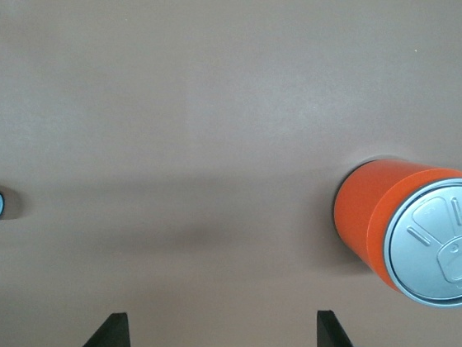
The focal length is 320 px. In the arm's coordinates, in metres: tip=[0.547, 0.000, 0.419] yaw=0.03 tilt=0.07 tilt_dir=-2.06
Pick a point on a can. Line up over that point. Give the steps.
Can: pixel (426, 225)
Where the gripper would land: (244, 190)
Gap right in the image ~ 0.222 m
Gap up in the image ~ -0.013 m
Image right, in the arm's axes = (cos(yaw), sin(yaw)) = (cos(0.03), sin(0.03)) = (1.000, 0.030)
Image up, in the arm's axes = (-sin(yaw), cos(yaw)) = (-0.030, 1.000)
Move = gap right * image right + gap up * image up = 0.222 * (1.000, 0.030) + (-0.013) * (-0.030, 1.000) = (0.222, -0.006) m
Target = tip + move = (0.547, 0.000) + (0.222, -0.006) = (0.769, -0.006) m
Length of the move = sqrt(0.222**2 + (-0.006)**2) = 0.222 m
Already lined up (within 0.02 m)? 0.222 >= 0.02, so no
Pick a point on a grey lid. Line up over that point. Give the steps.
Grey lid: pixel (445, 245)
Where the gripper would land: (244, 190)
Gap right in the image ~ 0.246 m
Gap up in the image ~ -0.039 m
Image right, in the arm's axes = (cos(yaw), sin(yaw)) = (cos(0.03), sin(0.03)) = (1.000, 0.030)
Image up, in the arm's axes = (-sin(yaw), cos(yaw)) = (-0.030, 1.000)
Move = gap right * image right + gap up * image up = 0.246 * (1.000, 0.030) + (-0.039) * (-0.030, 1.000) = (0.247, -0.032) m
Target = tip + move = (0.547, 0.000) + (0.247, -0.032) = (0.794, -0.032) m
Length of the move = sqrt(0.247**2 + (-0.032)**2) = 0.249 m
Already lined up (within 0.02 m)? 0.249 >= 0.02, so no
